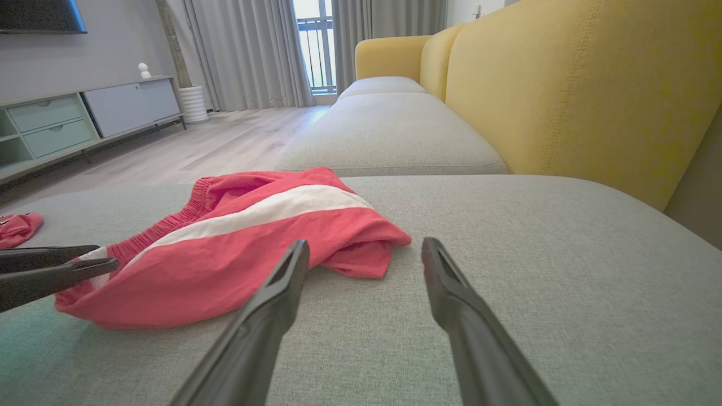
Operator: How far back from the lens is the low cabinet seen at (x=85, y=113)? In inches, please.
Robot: 70.8
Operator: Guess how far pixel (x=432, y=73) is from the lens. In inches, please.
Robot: 69.9
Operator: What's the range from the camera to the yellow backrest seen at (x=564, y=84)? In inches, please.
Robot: 19.0
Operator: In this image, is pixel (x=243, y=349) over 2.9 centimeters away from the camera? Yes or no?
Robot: yes
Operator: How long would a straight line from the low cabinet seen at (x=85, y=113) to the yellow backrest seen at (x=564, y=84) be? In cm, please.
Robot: 264.5
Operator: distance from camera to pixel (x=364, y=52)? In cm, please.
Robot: 250.4
